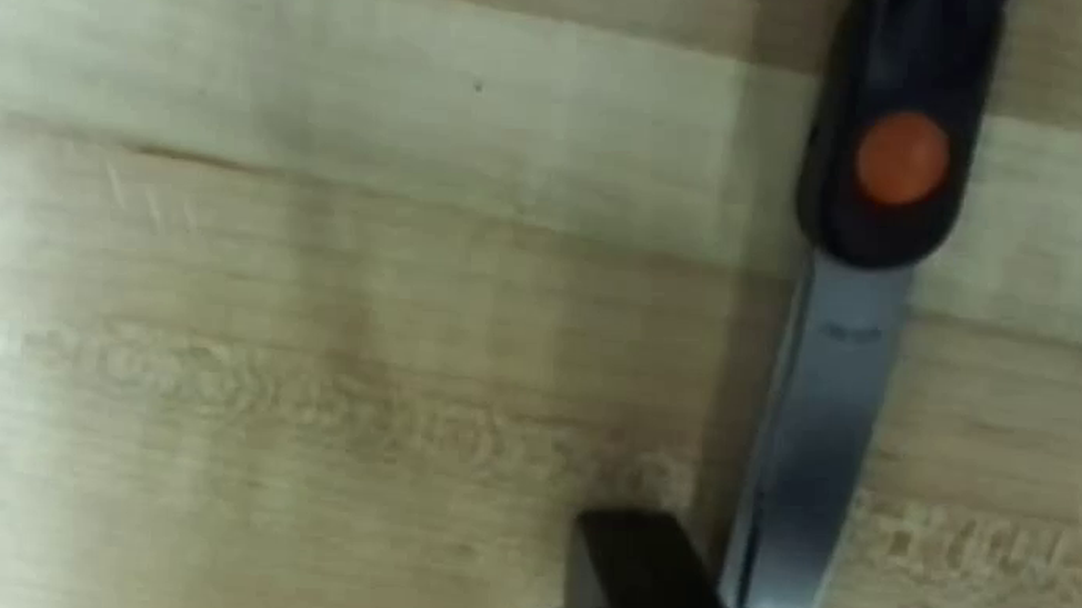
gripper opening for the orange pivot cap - 0.011 m
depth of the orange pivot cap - 0.142 m
